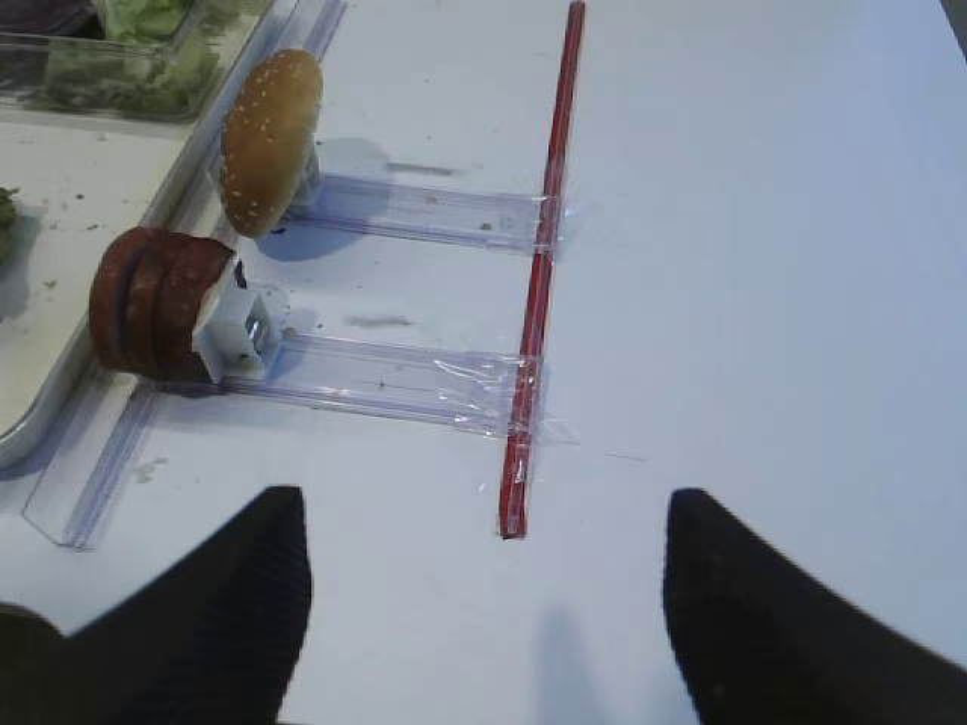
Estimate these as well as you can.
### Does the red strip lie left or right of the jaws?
right

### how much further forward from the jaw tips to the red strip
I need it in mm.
269

